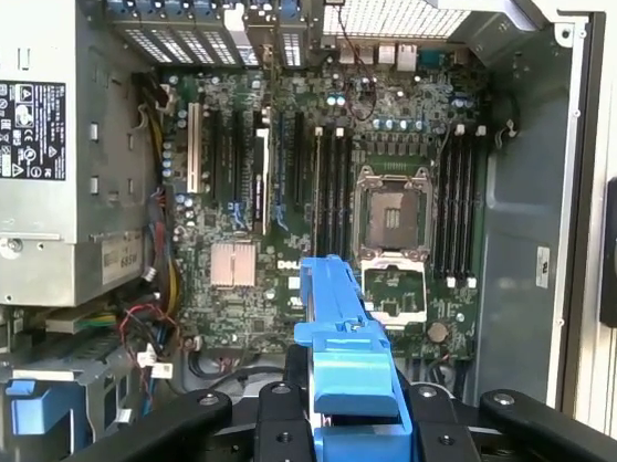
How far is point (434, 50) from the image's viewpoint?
417 mm

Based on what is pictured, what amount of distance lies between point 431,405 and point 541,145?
0.299 metres

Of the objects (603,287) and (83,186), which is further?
(603,287)

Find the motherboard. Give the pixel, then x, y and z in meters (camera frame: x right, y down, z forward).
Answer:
(314, 180), at (0.006, -0.050, 0.440)

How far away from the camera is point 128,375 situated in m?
0.386

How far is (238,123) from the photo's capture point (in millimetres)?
437

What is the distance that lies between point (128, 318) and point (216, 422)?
31.5 centimetres

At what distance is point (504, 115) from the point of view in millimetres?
409

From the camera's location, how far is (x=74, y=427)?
0.350m

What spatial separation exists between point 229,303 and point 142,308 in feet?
0.301

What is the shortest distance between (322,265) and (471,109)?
0.294 meters

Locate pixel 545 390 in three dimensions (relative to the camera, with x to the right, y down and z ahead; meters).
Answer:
(0.171, 0.116, 0.316)

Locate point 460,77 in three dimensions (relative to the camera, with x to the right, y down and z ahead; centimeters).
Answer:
(15.1, -15.2, 43.6)

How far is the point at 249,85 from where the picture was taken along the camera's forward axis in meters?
0.437

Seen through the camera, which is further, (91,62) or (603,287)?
(603,287)

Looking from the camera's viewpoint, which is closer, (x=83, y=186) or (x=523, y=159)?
(x=83, y=186)

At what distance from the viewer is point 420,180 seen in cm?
44.2

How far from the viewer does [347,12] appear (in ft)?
1.059
